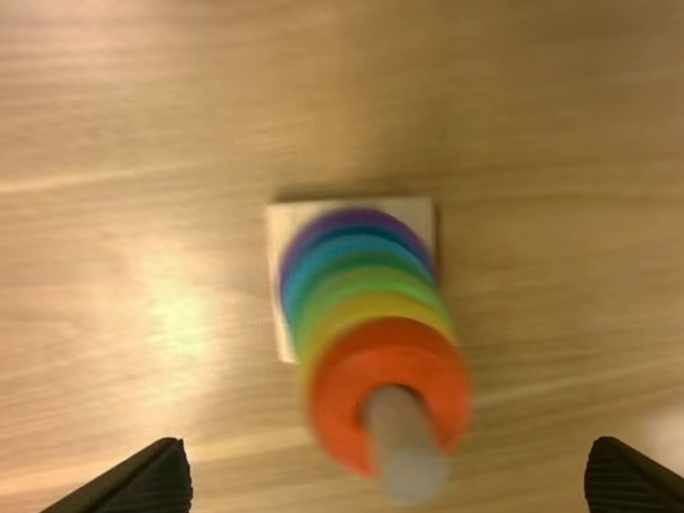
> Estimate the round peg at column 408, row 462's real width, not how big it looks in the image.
approximately 1.4cm
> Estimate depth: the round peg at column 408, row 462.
approximately 10.0cm
